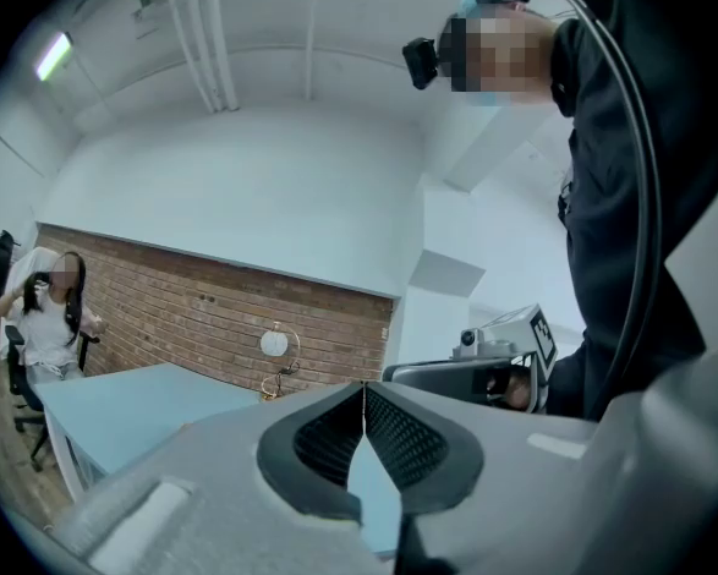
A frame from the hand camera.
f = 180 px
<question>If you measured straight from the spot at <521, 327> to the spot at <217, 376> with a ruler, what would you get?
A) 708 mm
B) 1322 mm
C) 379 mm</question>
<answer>B</answer>
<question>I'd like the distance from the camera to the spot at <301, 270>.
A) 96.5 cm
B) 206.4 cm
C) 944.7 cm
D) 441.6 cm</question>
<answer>A</answer>
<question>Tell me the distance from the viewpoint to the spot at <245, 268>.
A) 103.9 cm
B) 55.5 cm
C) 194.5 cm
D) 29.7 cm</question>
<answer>A</answer>
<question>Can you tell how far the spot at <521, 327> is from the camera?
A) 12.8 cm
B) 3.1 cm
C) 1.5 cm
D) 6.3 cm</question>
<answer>A</answer>
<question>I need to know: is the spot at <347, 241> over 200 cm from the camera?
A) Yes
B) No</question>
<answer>B</answer>
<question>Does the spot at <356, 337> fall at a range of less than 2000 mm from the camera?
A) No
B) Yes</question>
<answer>B</answer>
